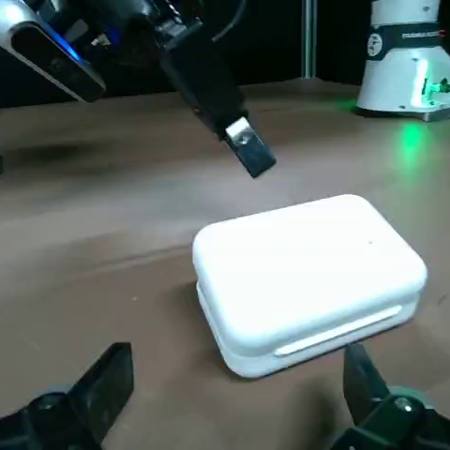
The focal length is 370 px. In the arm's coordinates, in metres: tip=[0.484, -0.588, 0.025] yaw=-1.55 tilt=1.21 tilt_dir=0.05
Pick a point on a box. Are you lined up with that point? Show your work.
Box: at (302, 280)
Spot straight below the gripper: (240, 348)
Error right in the image ≈ 0.028 m
Error up in the image ≈ 0.023 m
Image right, in the arm's axes = (cos(yaw), sin(yaw)) = (cos(-1.55), sin(-1.55)) = (0.021, -1.000)
Image up, in the arm's axes = (-sin(yaw), cos(yaw)) = (1.000, 0.021)
Move = error right · image right + error up · image up = 0.028 · (0.021, -1.000) + 0.023 · (1.000, 0.021) = (0.024, -0.028) m
New position = tip + move = (0.484, -0.588) + (0.024, -0.028) = (0.508, -0.616) m
Length of the move = √(0.024² + (-0.028)²) = 0.037 m
Lined up (within 0.02 m)? 0.037 ≥ 0.02, so no
